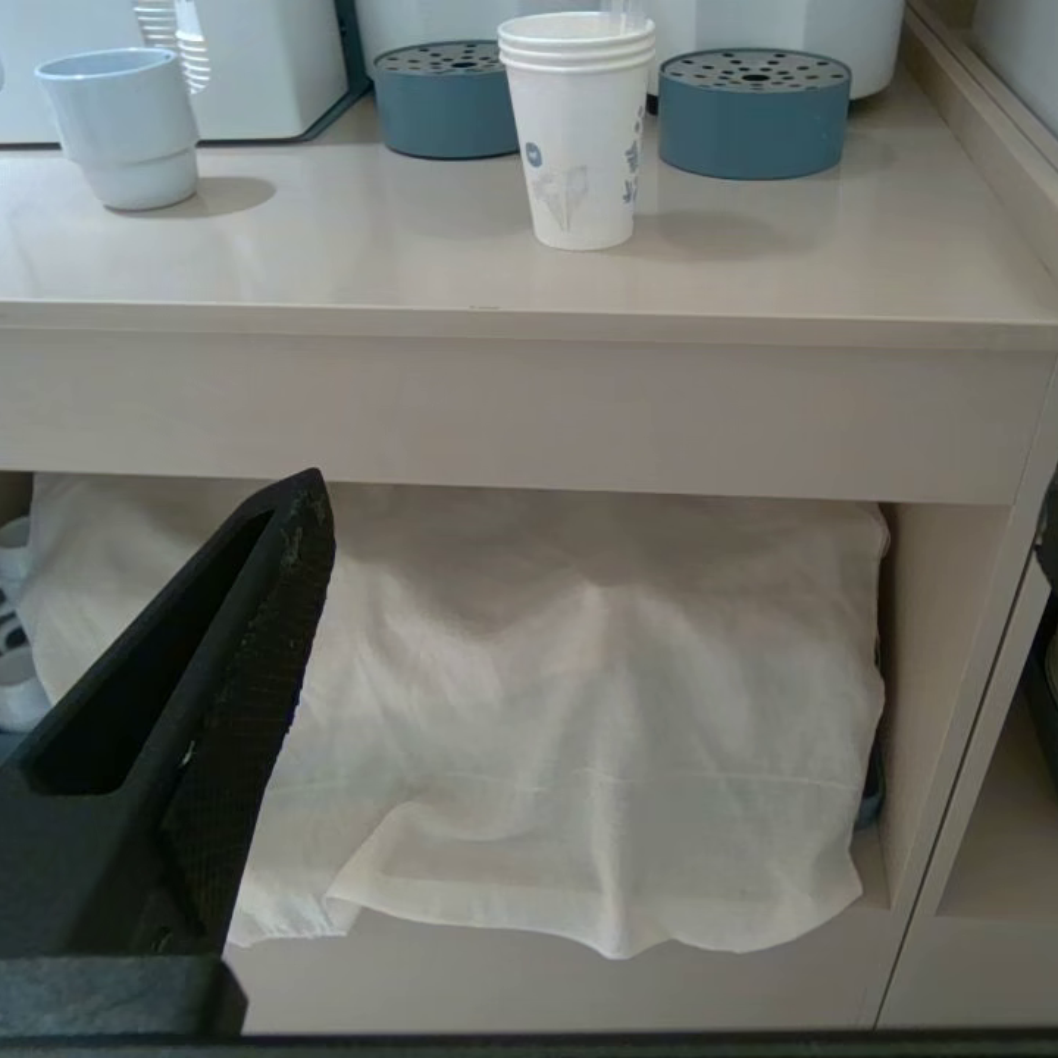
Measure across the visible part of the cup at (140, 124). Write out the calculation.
Real size: about 7.2 cm
Edges: (61, 146), (190, 111)
Size in pixels = sqrt((190 - 61)^2 + (146 - 111)^2) = 134 px
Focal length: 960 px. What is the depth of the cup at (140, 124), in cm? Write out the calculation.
Depth = focal length * real size / size in pixels = 960 * 7.2 / 134 = 51.6 cm
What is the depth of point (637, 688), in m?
0.709
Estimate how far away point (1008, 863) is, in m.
0.757
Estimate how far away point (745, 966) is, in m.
0.790
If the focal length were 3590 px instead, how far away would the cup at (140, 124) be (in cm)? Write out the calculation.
Depth = focal length * real size / size in pixels = 3590 * 7.2 / 134 = 192.9 cm
